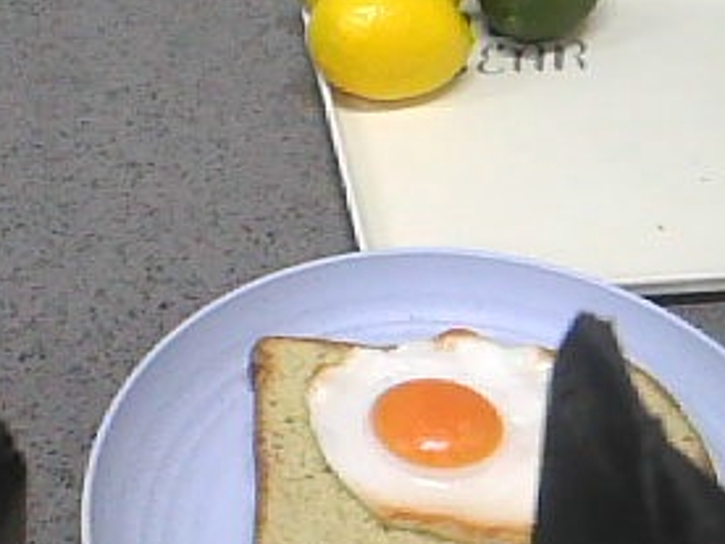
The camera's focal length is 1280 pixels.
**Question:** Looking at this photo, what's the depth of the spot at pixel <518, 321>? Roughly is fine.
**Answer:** Depth: 47 cm.

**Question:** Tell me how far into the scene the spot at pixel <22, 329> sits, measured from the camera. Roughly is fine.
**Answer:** 48 cm or so.

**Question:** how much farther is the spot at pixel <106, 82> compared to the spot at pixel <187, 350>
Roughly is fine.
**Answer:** Around 19 cm, I think.

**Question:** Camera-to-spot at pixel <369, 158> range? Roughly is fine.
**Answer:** Looks like 57 cm.

